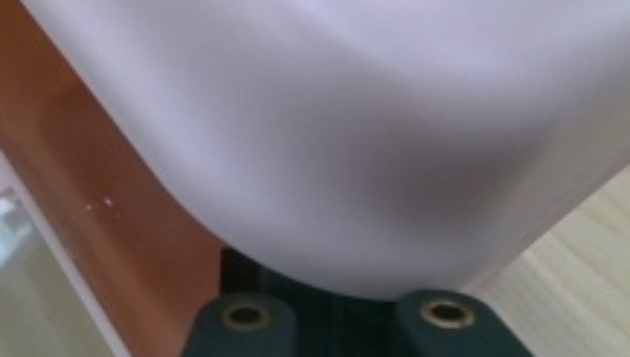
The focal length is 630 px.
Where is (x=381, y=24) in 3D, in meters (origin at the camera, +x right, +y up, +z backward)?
(0.007, 0.017, -0.070)

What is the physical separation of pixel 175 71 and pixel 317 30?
2.2 cm

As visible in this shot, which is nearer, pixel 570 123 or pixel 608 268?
pixel 570 123

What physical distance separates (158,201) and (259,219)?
218mm

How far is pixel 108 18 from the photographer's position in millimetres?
88

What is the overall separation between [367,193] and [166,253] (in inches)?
8.52

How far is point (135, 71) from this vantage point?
0.282 ft

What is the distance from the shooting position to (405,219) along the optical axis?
0.078 metres

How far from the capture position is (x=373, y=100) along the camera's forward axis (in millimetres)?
70

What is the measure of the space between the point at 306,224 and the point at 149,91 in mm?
29

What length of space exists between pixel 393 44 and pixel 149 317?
0.727ft

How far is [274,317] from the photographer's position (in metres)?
0.072

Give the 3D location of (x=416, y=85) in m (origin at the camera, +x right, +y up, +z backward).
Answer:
(0.011, 0.010, -0.069)

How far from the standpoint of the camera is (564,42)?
0.075m

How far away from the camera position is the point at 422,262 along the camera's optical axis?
3.26 inches

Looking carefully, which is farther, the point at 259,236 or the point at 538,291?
the point at 538,291

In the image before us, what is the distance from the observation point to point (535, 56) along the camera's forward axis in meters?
0.072

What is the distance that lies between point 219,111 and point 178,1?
0.051 ft

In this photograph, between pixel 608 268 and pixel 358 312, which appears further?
pixel 608 268

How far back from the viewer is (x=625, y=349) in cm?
27.0

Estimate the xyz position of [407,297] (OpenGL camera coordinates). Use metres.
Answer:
(0.011, -0.014, -0.077)
